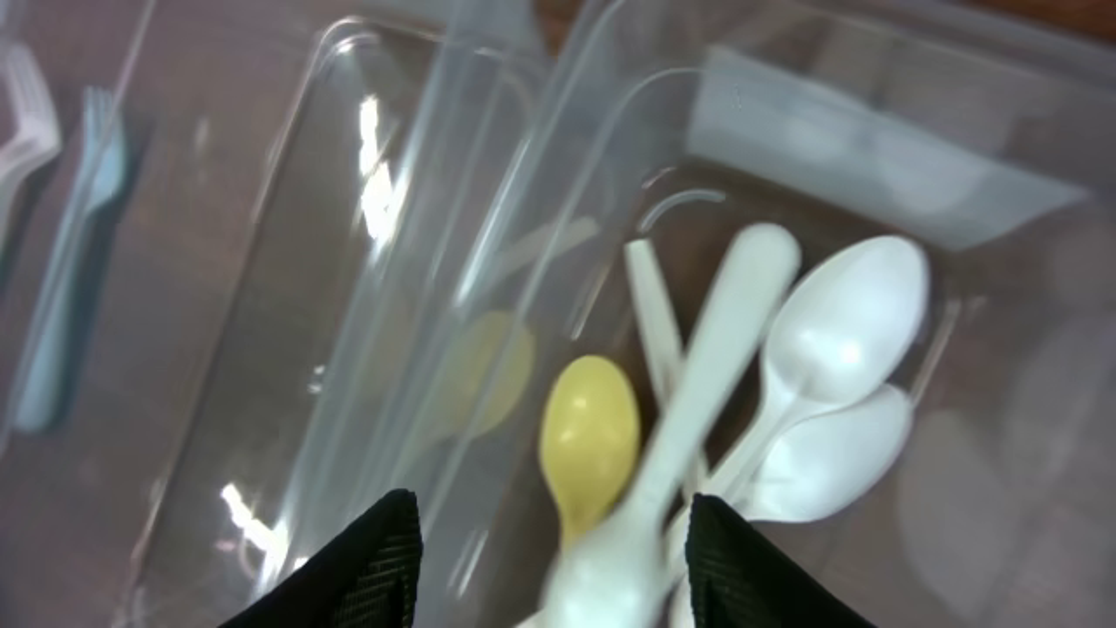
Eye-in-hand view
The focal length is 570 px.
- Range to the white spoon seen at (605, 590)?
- 18.5 centimeters
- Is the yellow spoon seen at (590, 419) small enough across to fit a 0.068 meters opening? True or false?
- true
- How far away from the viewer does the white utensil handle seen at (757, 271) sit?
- 19.0 centimeters
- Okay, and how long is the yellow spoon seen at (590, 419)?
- 5.8 centimeters
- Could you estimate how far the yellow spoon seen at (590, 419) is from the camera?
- 19.1 centimeters
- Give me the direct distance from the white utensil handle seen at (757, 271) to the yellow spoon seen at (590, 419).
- 7.5 centimeters
